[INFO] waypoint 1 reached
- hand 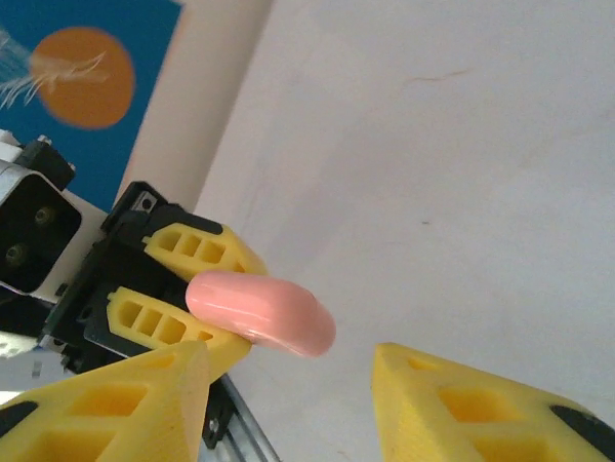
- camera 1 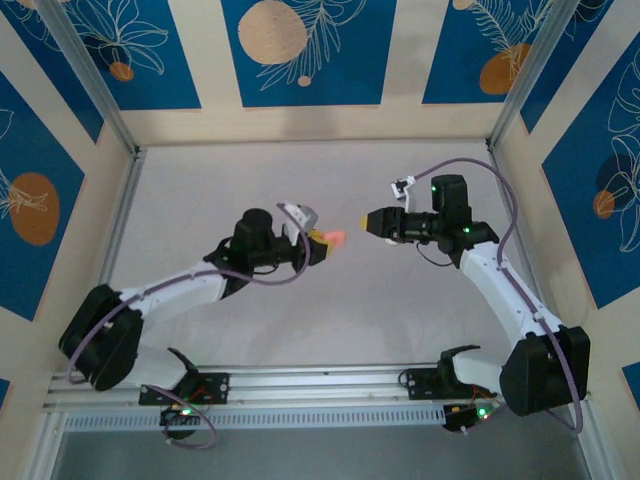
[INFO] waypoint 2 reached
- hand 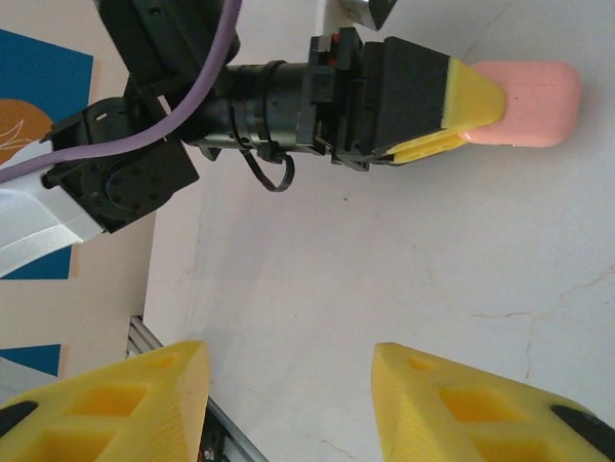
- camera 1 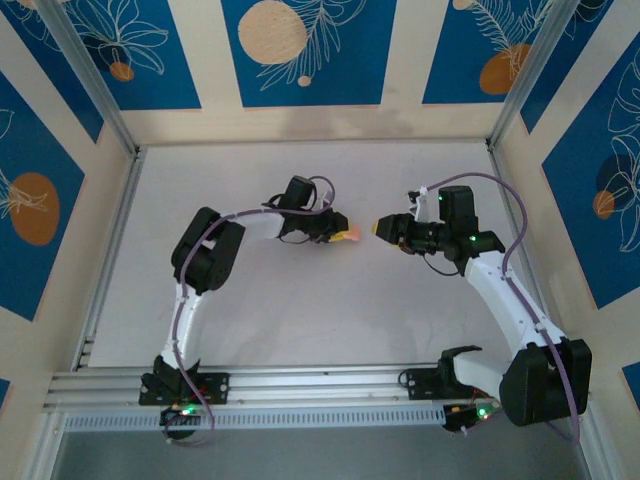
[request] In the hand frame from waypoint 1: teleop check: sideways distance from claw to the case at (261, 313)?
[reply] 10 millimetres to the left.
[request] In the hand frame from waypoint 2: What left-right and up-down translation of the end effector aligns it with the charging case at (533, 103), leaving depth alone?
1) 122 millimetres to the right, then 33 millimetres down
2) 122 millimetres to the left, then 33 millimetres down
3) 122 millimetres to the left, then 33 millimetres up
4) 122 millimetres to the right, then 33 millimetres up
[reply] 4
